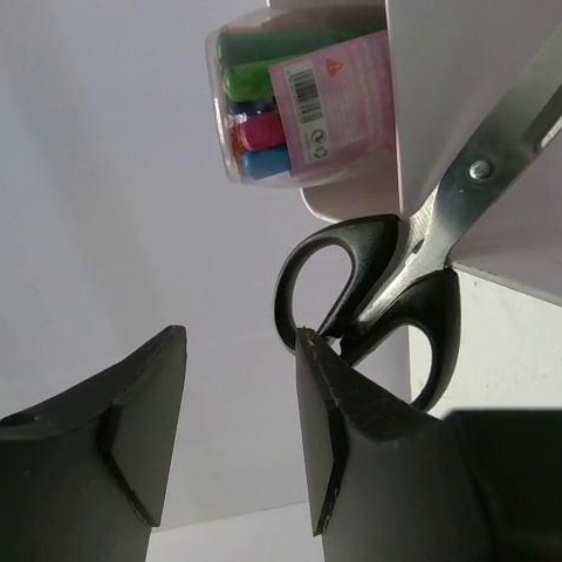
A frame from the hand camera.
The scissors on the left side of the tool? no
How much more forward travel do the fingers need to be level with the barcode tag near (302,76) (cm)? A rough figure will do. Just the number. 3
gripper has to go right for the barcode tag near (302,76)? yes
